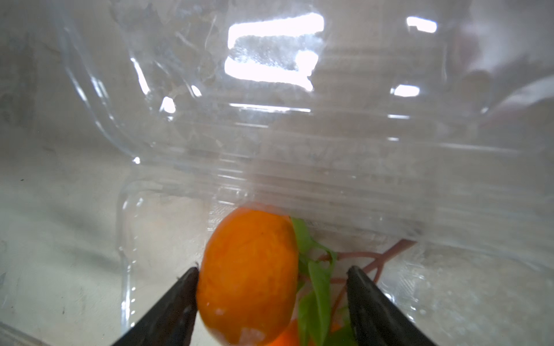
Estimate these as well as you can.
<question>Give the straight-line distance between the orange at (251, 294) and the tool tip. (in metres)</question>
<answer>I'd put it at 0.021 m.</answer>
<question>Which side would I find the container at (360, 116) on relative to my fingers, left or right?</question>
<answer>Right, as far as I can tell.</answer>
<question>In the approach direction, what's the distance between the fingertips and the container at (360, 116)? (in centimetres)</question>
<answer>I'd say 5.5 cm.</answer>
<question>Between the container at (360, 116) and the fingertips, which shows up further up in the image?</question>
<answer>In the image, the container at (360, 116) appears further up.</answer>
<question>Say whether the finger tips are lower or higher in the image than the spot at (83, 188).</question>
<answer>The finger tips are lower in the image.</answer>
